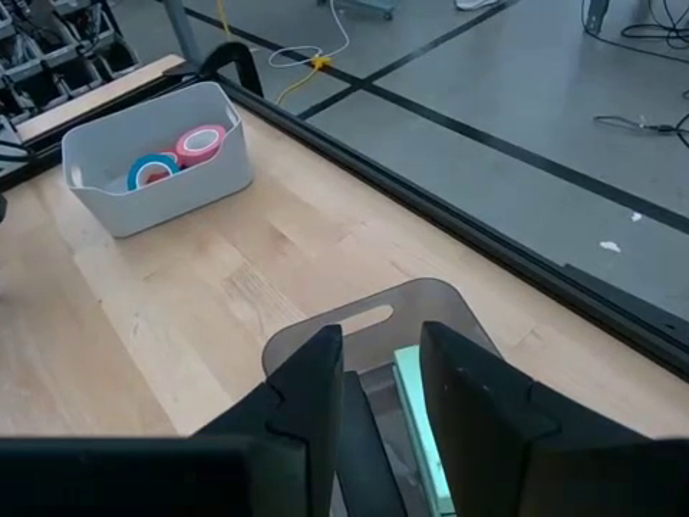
1. depth from camera for pixel x=584, y=368
(a) 23.5 inches (b) 69.3 inches (c) 13.7 inches (d) 40.3 inches
(c) 13.7 inches
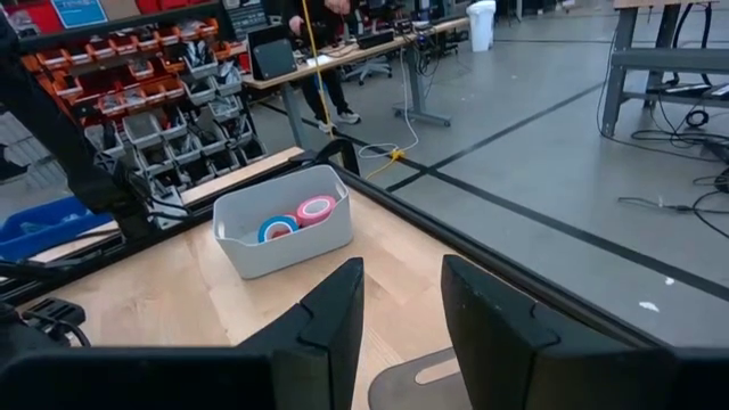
2. depth from camera for pixel x=392, y=379
(a) 7.8 inches (b) 11.2 inches
(b) 11.2 inches
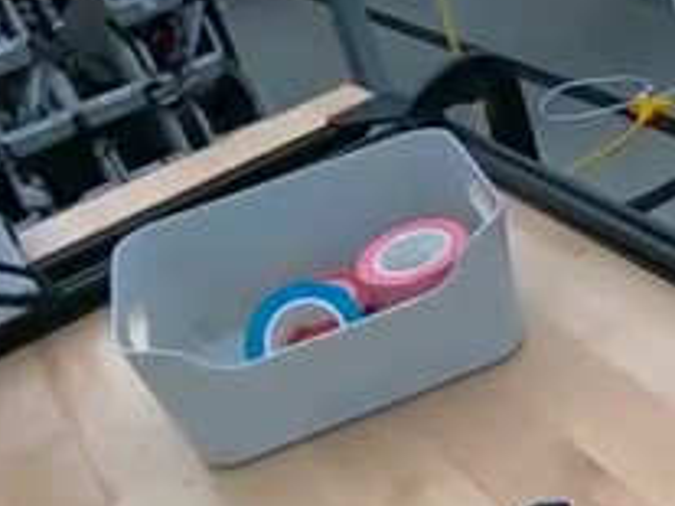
3. depth from camera for pixel x=259, y=448
(a) 41.6 inches (b) 21.2 inches
(b) 21.2 inches
